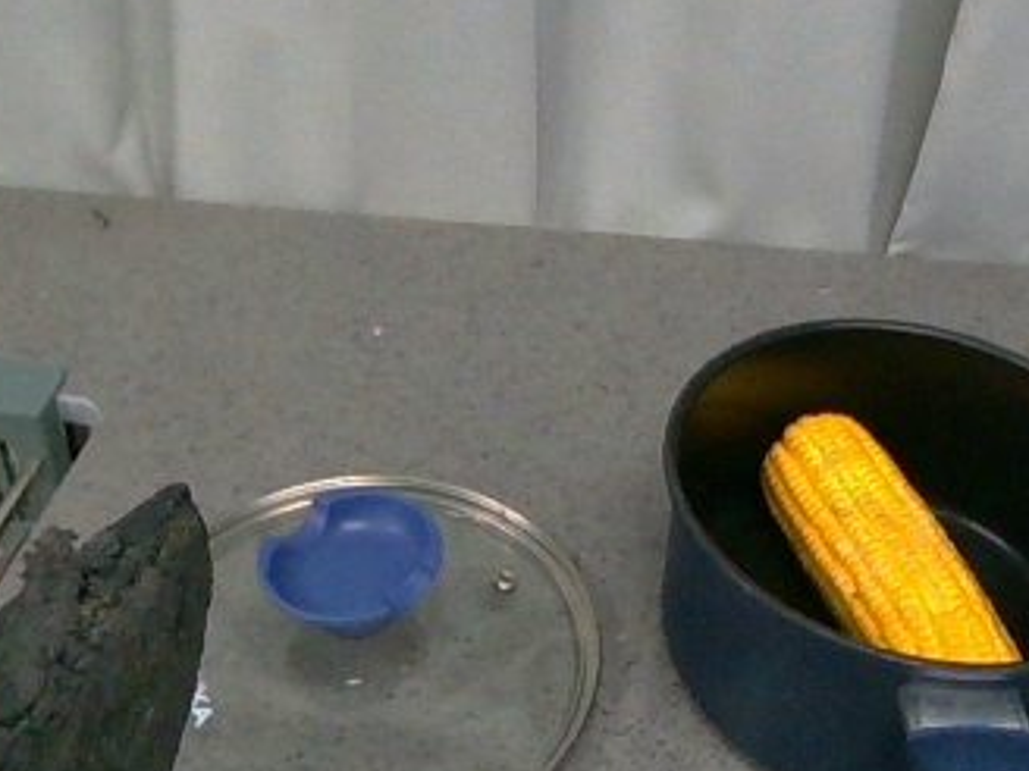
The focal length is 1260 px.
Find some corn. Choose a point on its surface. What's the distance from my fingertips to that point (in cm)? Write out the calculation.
Where the fingertips would meet: at (731, 532), depth ~ 10.2 cm
Corn: at (879, 559), depth ~ 42.0 cm
Ahead = object depth - fingertip depth = 42.0 - 10.2 = 31.8 cm
Right of the fingertips ~ 8.2 cm
Down from the fingertips ~ 6.7 cm
Total distance = sqrt(ahead**2 + right**2 + down**2) = sqrt(31.8**2 + 8.2**2 + 6.7**2) = 33.5 cm
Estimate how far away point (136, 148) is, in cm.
70.6
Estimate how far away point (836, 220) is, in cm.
69.4
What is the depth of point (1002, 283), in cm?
68.8
